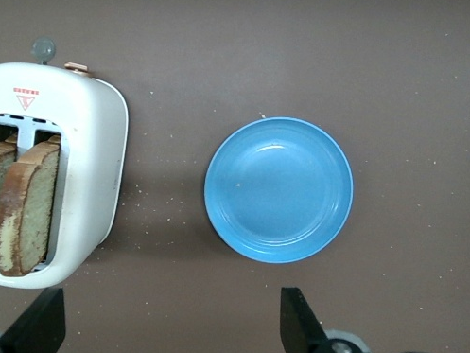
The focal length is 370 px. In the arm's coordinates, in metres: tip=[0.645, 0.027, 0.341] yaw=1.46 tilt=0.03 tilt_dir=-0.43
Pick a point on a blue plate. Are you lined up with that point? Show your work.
Blue plate: at (279, 185)
Where the gripper would land: (192, 172)
Offset right in the image ≈ 0.120 m
Offset up in the image ≈ -0.019 m
Image right, in the arm's axes = (cos(yaw), sin(yaw)) = (cos(1.46), sin(1.46)) = (0.111, 0.994)
Image up, in the arm's axes = (-sin(yaw), cos(yaw)) = (-0.994, 0.111)
Move = offset right · image right + offset up · image up = 0.120 · (0.111, 0.994) + (-0.019) · (-0.994, 0.111) = (0.032, 0.117) m
New position = tip + move = (0.645, 0.027) + (0.032, 0.117) = (0.677, 0.144) m
Length of the move = √(0.032² + 0.117²) = 0.121 m
Lined up (within 0.02 m)? 0.121 ≥ 0.02, so no
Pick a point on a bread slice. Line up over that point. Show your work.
Bread slice: at (28, 185)
Where the gripper would land: (192, 172)
Offset right in the image ≈ -0.120 m
Offset up in the image ≈ 0.027 m (as if seen from straight overhead; perspective puts the point's pixel below the landing spot)
Image right, in the arm's axes = (cos(yaw), sin(yaw)) = (cos(1.46), sin(1.46)) = (0.111, 0.994)
Image up, in the arm's axes = (-sin(yaw), cos(yaw)) = (-0.994, 0.111)
Move = offset right · image right + offset up · image up = -0.120 · (0.111, 0.994) + 0.027 · (-0.994, 0.111) = (-0.040, -0.116) m
New position = tip + move = (0.645, 0.027) + (-0.040, -0.116) = (0.605, -0.089) m
Length of the move = √((-0.040)² + (-0.116)²) = 0.123 m
Lined up before the move (within 0.02 m)? 0.123 ≥ 0.02, so no
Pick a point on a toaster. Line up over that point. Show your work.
Toaster: at (37, 102)
Where the gripper would land: (192, 172)
Offset right in the image ≈ -0.138 m
Offset up in the image ≈ 0.093 m
Image right, in the arm's axes = (cos(yaw), sin(yaw)) = (cos(1.46), sin(1.46)) = (0.111, 0.994)
Image up, in the arm's axes = (-sin(yaw), cos(yaw)) = (-0.994, 0.111)
Move = offset right · image right + offset up · image up = -0.138 · (0.111, 0.994) + 0.093 · (-0.994, 0.111) = (-0.108, -0.127) m
New position = tip + move = (0.645, 0.027) + (-0.108, -0.127) = (0.537, -0.100) m
Length of the move = √((-0.108)² + (-0.127)²) = 0.167 m
Lined up before the move (within 0.02 m)? 0.167 ≥ 0.02, so no
